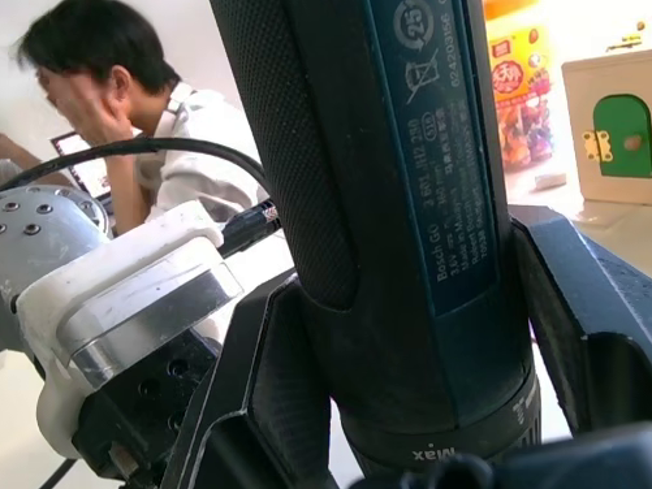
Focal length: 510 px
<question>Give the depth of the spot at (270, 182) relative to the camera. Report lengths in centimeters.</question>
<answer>approximately 7.0cm</answer>
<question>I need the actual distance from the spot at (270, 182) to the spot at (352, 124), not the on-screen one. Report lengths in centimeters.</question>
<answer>approximately 1.6cm</answer>
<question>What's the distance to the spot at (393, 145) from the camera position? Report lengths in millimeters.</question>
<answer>approximately 60mm</answer>
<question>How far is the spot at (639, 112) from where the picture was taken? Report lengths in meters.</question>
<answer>approximately 0.352m</answer>
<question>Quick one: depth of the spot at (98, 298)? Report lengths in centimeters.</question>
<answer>approximately 12.9cm</answer>
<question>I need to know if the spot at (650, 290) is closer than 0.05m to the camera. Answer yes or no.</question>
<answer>no</answer>
